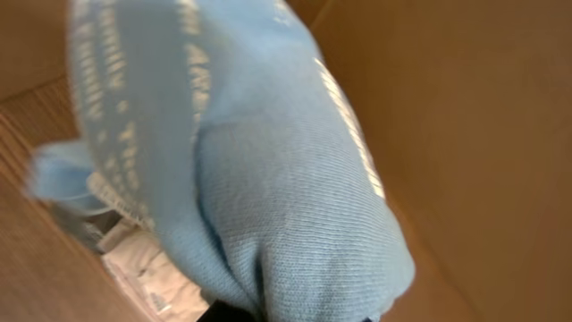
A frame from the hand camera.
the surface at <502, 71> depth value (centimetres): 28.1
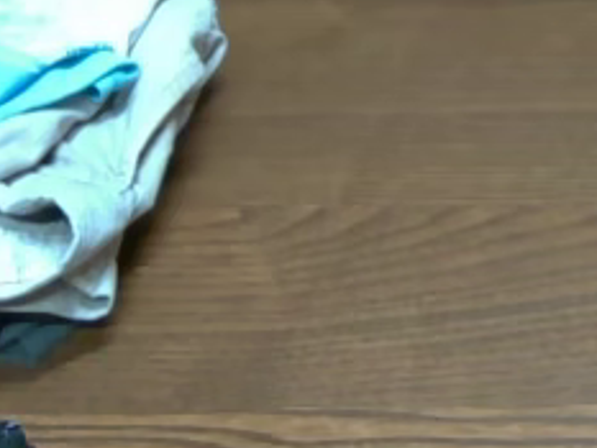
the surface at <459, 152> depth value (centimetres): 42.5
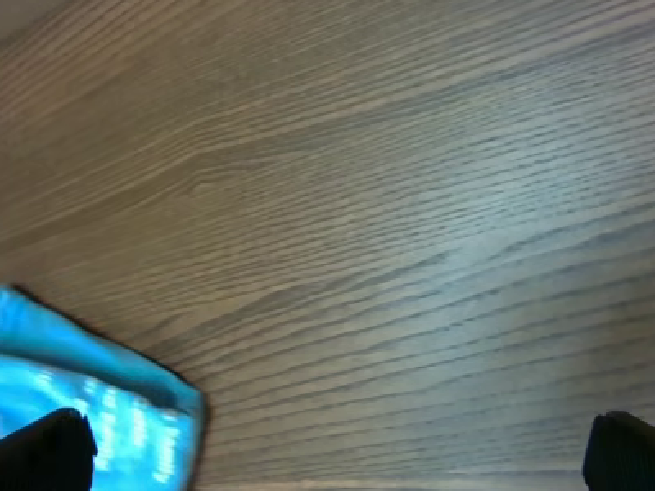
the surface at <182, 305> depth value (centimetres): 37.2
